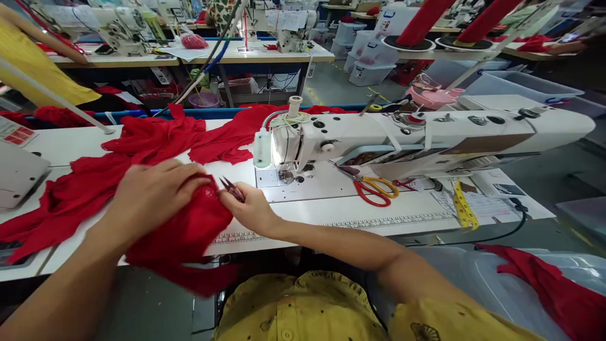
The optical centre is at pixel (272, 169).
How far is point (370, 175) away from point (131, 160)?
64.3 cm

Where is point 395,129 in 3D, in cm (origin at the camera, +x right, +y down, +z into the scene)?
(18.2, -7.8, 22.0)

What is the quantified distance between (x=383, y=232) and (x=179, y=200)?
1.305 ft

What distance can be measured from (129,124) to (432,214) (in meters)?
0.85

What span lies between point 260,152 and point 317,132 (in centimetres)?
8.8

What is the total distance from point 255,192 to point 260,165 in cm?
6.1

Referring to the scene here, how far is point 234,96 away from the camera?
5.146 feet

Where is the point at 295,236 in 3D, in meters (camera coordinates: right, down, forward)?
(0.034, 0.130, 0.219)

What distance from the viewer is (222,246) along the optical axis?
0.29m

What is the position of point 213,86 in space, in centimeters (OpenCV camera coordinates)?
(-85.2, -160.2, 216.8)

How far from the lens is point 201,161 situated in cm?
40.8

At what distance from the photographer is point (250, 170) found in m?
0.41

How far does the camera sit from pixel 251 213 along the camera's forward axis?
214mm

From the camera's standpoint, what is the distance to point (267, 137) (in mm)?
232

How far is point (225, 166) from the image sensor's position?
16.44 inches

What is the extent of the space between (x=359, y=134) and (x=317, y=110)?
1.063 feet

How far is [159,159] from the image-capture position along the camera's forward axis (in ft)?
1.37

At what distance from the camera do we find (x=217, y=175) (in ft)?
1.32
